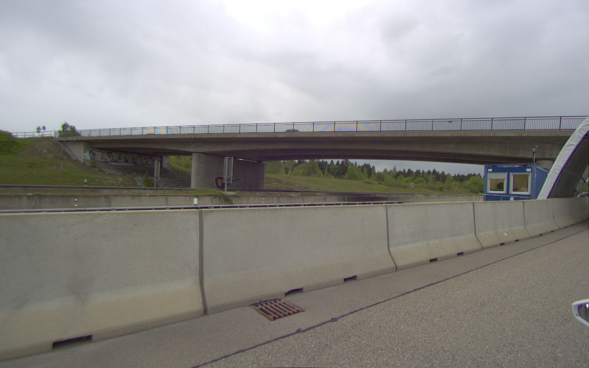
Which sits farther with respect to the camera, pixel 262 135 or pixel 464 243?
pixel 262 135

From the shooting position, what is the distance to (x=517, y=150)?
2883cm

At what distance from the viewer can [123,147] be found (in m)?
56.5

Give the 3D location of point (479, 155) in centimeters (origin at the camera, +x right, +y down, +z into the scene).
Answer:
(2078, -339, 3443)

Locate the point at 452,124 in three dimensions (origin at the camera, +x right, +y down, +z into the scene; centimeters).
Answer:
(1505, -576, 2925)

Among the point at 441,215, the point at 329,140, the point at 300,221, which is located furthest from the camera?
the point at 329,140

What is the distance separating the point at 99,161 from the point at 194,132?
24.7 meters

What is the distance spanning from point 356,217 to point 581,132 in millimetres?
13403

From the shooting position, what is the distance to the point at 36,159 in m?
45.6

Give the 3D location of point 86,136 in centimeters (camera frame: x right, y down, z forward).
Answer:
(-3836, -870, 5524)

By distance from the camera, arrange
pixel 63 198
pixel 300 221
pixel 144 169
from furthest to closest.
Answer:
pixel 144 169 → pixel 63 198 → pixel 300 221

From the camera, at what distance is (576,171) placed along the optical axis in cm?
1845

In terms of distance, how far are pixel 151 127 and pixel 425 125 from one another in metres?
37.5

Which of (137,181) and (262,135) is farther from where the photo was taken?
(137,181)

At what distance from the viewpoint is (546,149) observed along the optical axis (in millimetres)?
27958

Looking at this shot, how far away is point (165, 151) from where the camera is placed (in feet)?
174

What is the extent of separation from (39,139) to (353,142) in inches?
2153

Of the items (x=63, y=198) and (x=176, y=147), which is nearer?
(x=63, y=198)

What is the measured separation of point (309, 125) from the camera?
3497cm

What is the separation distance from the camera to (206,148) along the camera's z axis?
4306 cm

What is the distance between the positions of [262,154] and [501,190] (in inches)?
1288

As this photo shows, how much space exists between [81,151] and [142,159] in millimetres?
9747

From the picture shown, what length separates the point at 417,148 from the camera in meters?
32.1
